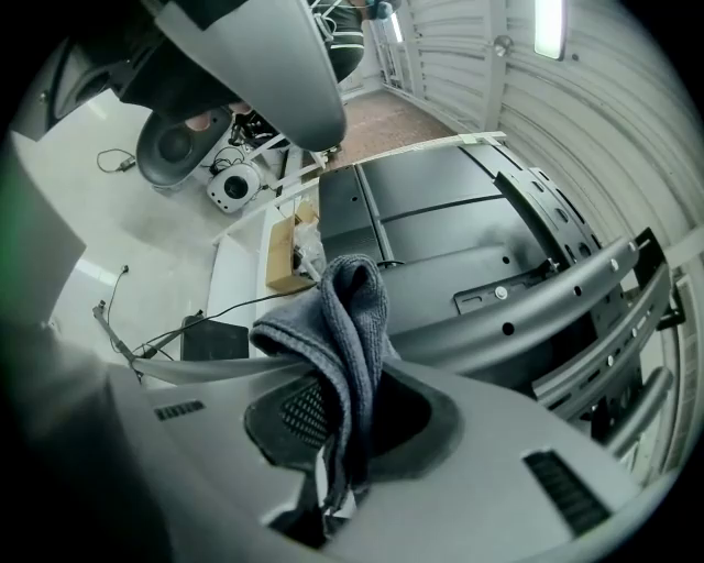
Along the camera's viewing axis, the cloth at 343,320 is 3.3 inches out.
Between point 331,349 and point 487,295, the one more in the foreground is point 331,349.
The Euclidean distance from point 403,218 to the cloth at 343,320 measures 11.2 inches.
